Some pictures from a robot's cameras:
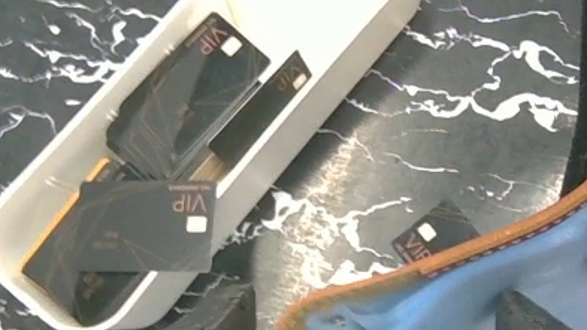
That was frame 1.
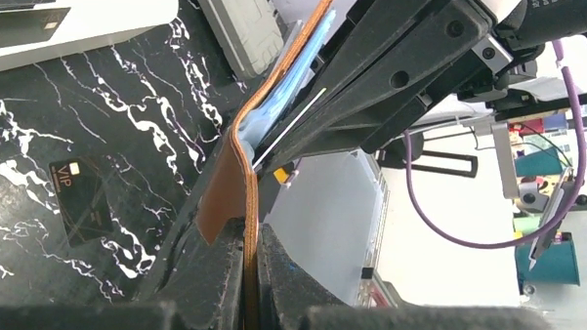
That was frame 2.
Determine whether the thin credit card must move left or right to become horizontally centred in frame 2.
Right
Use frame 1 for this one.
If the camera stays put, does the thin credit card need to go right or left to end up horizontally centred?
Right
